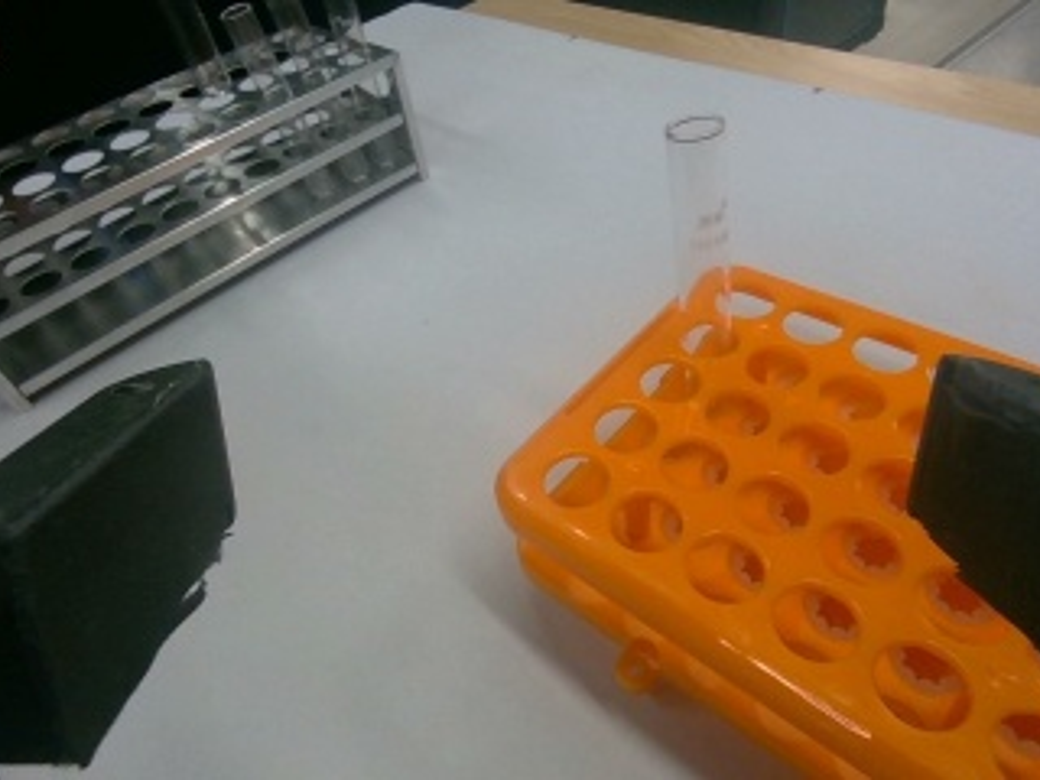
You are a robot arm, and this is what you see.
Q: Which is further off, the orange rack at (703, 489) or the metal rack at (225, 186)?
A: metal rack
Q: Before the grasp: does the test tube at (693, 138) fit within a 0.03 metres grip aperture? Return a boolean.
A: True
Q: Tell me the distance from the viewpoint to the test tube at (693, 138). Use metres.
A: 0.177
